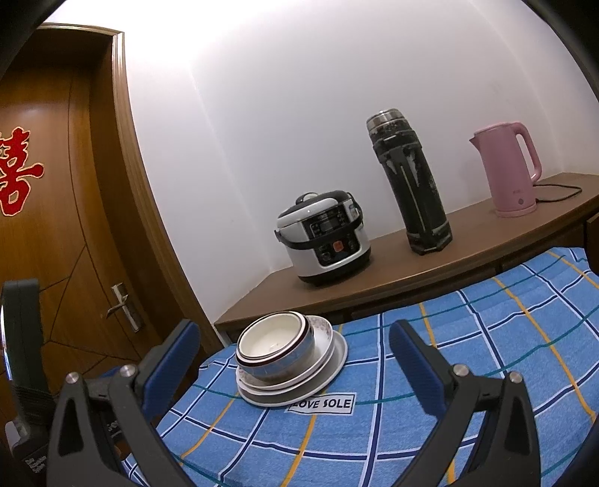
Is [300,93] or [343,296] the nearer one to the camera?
[343,296]

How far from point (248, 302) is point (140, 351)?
1.277 feet

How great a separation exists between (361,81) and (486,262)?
709 mm

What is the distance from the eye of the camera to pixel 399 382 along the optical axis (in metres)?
0.234

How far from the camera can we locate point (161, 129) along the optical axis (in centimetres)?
59.6

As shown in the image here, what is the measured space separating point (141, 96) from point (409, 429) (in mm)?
1032

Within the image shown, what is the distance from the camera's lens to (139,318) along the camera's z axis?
0.588 metres

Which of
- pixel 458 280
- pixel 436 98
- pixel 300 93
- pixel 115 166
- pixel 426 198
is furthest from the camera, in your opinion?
pixel 300 93

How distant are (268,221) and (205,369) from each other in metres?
0.618

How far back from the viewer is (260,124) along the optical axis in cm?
79.5

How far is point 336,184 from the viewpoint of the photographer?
77.7 centimetres

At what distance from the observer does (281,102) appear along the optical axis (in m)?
0.740

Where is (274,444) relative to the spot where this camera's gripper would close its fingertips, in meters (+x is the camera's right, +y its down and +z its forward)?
(-0.023, 0.190, 0.079)

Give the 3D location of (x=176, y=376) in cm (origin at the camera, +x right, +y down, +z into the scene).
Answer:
(-5.0, 5.2, 8.1)

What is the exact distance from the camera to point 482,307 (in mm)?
261

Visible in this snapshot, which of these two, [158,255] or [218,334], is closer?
[158,255]

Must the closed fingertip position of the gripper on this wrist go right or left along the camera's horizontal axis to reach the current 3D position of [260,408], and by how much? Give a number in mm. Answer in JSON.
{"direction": "left", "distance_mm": 48}

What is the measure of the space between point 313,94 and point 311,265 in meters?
0.636

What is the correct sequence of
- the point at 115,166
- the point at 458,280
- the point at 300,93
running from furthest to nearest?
the point at 300,93, the point at 115,166, the point at 458,280

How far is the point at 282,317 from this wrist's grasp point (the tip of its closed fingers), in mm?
253

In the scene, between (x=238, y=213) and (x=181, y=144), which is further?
(x=238, y=213)

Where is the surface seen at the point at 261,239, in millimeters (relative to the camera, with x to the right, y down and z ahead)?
(-126, -69, 946)

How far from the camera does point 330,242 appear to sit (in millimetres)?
509

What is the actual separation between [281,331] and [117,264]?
57.6cm

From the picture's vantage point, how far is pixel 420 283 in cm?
38.7

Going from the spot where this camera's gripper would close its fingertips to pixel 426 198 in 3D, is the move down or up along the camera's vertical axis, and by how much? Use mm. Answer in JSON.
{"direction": "up", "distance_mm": 160}

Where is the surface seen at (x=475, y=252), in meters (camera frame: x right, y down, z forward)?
(0.351, -0.008, 0.339)
